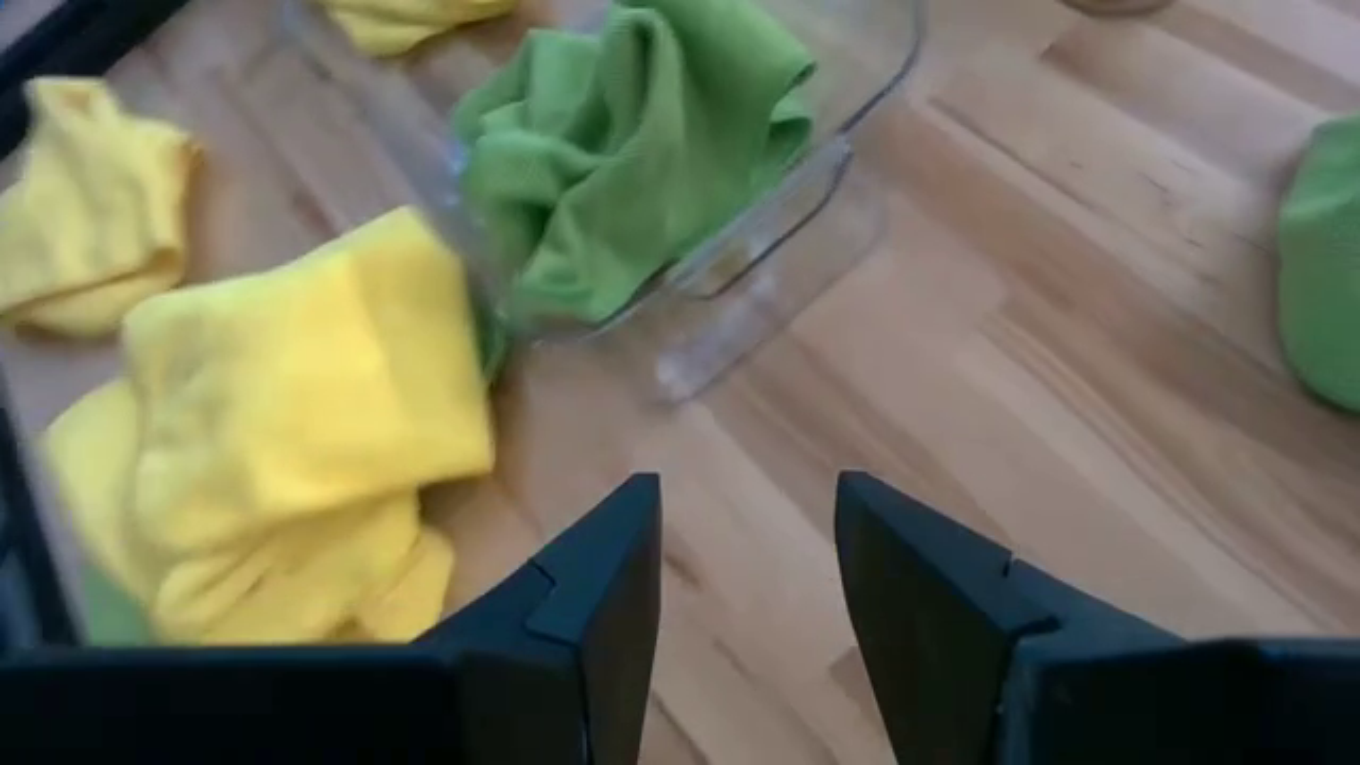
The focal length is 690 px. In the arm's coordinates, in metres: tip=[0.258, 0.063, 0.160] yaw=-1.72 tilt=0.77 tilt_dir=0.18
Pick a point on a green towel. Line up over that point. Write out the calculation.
Green towel: pixel (1320, 213)
Spot straight below the gripper: (856, 584)
Gap right in the picture ≈ 0.169 m
Gap up in the picture ≈ 0.116 m
Picture right, in the arm's axes = (cos(yaw), sin(yaw)) = (cos(-1.72), sin(-1.72)) = (-0.149, -0.989)
Picture up, in the arm's axes = (-sin(yaw), cos(yaw)) = (0.989, -0.149)
Move = gap right · picture right + gap up · picture up = 0.169 · (-0.149, -0.989) + 0.116 · (0.989, -0.149) = (0.090, -0.184) m
Goal = tip + move = (0.258, 0.063) + (0.090, -0.184) = (0.348, -0.121) m
Distance to move = √(0.090² + (-0.184)²) = 0.205 m
Lined up to begin with (within 0.02 m)? 0.205 ≥ 0.02, so no
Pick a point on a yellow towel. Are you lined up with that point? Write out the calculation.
Yellow towel: pixel (379, 39)
Spot straight below the gripper: (856, 584)
Gap right in the picture ≈ -0.261 m
Gap up in the picture ≈ 0.330 m
Picture right, in the arm's axes = (cos(yaw), sin(yaw)) = (cos(-1.72), sin(-1.72)) = (-0.149, -0.989)
Picture up, in the arm's axes = (-sin(yaw), cos(yaw)) = (0.989, -0.149)
Move = gap right · picture right + gap up · picture up = -0.261 · (-0.149, -0.989) + 0.330 · (0.989, -0.149) = (0.365, 0.209) m
Goal = tip + move = (0.258, 0.063) + (0.365, 0.209) = (0.623, 0.272) m
Distance to move = √(0.365² + 0.209²) = 0.421 m
Lined up (within 0.02 m)? 0.421 ≥ 0.02, so no
